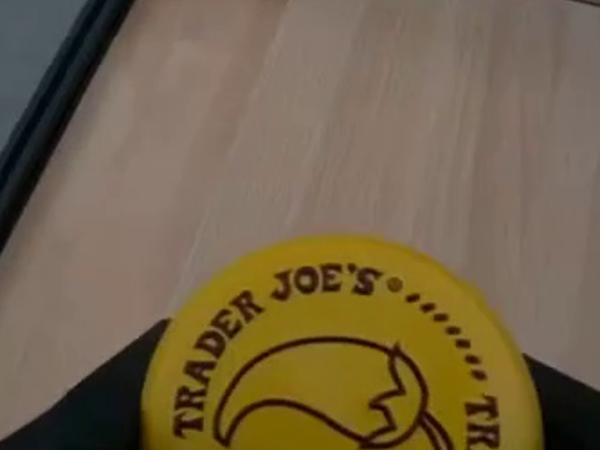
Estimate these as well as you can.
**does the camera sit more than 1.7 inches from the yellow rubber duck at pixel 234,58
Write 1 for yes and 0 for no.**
I'd need a view that shows the yellow rubber duck, and this one doesn't.

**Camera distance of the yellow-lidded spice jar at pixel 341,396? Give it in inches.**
2.7 inches.

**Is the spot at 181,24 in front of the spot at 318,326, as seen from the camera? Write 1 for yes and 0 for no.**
0

